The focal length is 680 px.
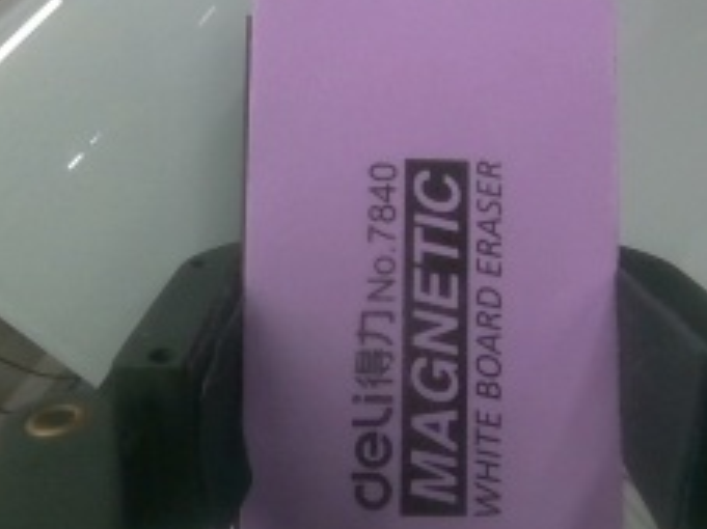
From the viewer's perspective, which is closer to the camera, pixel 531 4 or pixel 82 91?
pixel 531 4

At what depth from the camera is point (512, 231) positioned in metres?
0.088

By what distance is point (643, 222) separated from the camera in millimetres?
175

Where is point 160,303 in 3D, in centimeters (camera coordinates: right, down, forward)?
(-2.4, 0.5, 8.3)

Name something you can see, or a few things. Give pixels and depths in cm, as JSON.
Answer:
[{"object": "purple eraser", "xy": [428, 284], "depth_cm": 8.7}]

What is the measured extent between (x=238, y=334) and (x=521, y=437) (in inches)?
1.51

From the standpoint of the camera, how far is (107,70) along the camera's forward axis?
4.63 inches

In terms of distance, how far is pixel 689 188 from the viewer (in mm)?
189

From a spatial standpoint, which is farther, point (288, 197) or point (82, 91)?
point (82, 91)

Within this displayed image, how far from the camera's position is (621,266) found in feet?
0.291

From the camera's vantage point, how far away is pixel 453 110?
0.289 feet

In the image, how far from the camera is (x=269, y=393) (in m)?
0.085

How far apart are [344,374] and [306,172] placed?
26mm

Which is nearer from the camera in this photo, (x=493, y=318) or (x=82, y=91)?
(x=493, y=318)

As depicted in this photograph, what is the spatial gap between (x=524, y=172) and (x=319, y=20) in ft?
0.110

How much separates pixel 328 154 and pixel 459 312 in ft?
0.087

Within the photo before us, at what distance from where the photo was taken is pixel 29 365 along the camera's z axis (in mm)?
1562

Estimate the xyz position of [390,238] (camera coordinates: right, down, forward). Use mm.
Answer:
(5, -3, 87)
